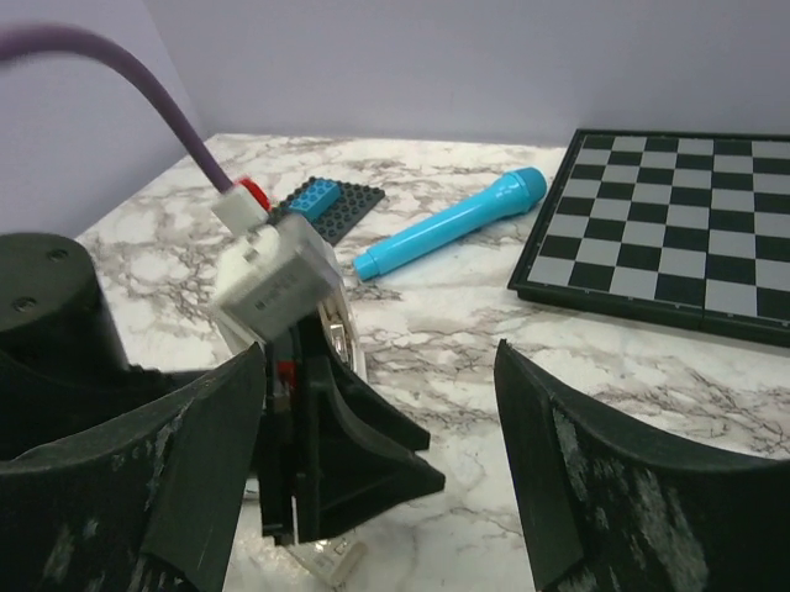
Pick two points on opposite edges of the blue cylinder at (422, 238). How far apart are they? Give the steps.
Real size ≈ 23.0 cm
Edges: (356, 272), (543, 179)
Size in the image = √((543 − 356)² + (272 − 179)²) = 209 px
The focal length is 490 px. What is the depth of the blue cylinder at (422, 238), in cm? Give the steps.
Depth = focal length × real size / size in the image = 490 × 23.0 / 209 = 53.9 cm
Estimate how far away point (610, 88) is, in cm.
58.7
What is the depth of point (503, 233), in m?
0.54
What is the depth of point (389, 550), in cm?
32.0
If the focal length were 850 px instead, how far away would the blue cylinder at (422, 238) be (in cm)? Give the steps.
Depth = focal length × real size / size in the image = 850 × 23.0 / 209 = 93.5 cm
